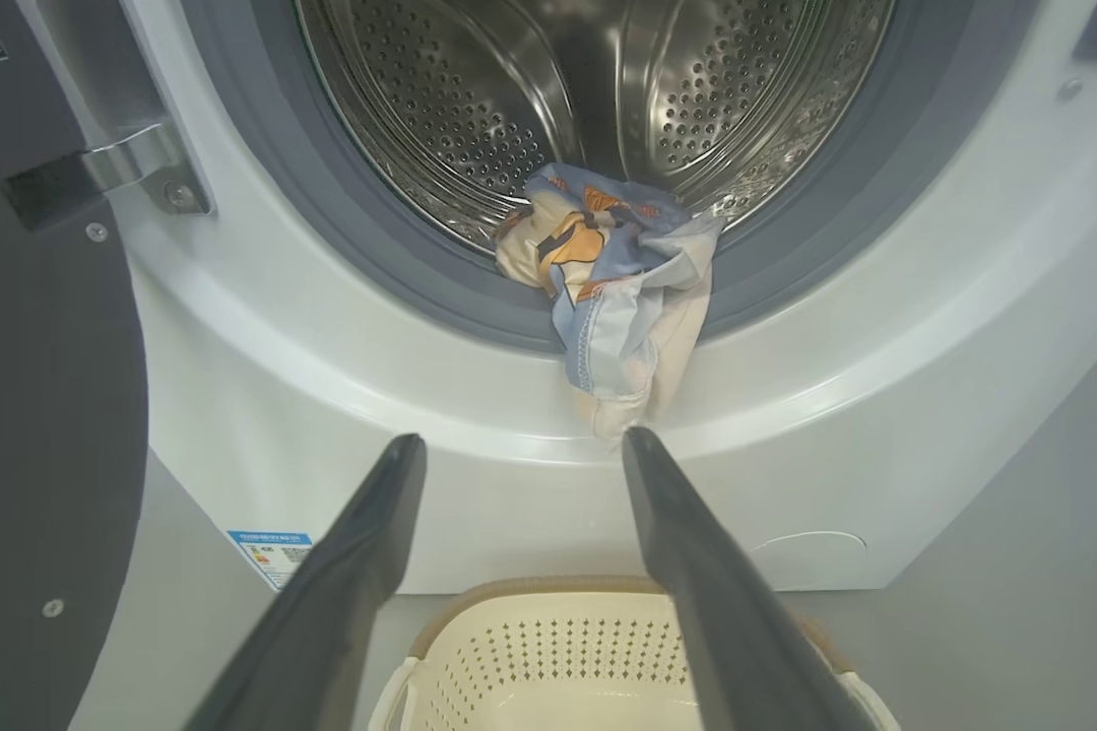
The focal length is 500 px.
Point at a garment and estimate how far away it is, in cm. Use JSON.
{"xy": [600, 245], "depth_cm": 29.0}
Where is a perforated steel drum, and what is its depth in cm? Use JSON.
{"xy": [686, 94], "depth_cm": 54.7}
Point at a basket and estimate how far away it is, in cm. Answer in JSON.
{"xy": [551, 653], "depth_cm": 39.4}
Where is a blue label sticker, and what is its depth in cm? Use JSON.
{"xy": [275, 551], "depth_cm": 40.0}
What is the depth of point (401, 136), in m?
0.562
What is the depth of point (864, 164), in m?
0.240
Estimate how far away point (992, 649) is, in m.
0.418
